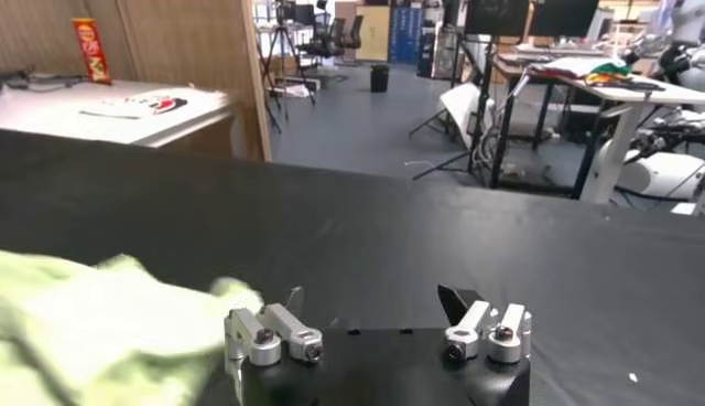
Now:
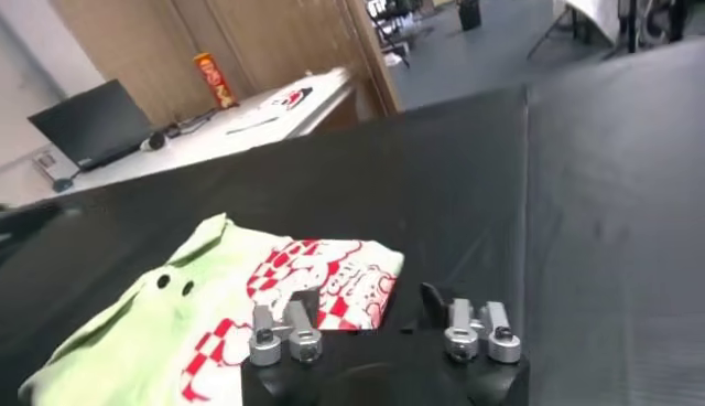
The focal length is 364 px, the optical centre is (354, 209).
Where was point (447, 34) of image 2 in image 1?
[356, 88]
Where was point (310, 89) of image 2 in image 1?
[184, 102]
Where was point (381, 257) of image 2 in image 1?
[129, 276]
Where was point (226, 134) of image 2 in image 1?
[79, 112]
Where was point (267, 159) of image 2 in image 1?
[103, 158]
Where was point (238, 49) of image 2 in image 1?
[131, 30]
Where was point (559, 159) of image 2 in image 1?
[300, 237]
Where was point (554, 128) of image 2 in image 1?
[315, 214]
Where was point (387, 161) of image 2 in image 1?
[198, 199]
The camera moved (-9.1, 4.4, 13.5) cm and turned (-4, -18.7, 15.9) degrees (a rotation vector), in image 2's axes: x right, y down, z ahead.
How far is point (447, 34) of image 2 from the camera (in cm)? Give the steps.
Match in image 1: (356, 88)
Lens distortion: small
With the camera's turn undone = (356, 88) rotated by (4, 18.7, -15.9) degrees = (439, 41)
Disparity in x = 439 − 447 = -8 px, too small to triangulate
Estimated depth ≈ 481.9 cm
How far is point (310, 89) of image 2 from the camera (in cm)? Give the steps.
Match in image 1: (184, 102)
Lens distortion: small
With the camera's turn undone = (184, 102) rotated by (4, 18.7, -15.9) degrees = (287, 118)
Disparity in y = 118 − 89 = 29 px
Pixels from centre = 118 − 209 = -91 px
Depth = (focal length × move down − pixels from centre × move ahead) / disparity = (364 × 4.4 − (-91) × 13.5) / 29 = (1601.6 − (-1228.5)) / 29 = 2830.1 / 29 = 97.6 cm
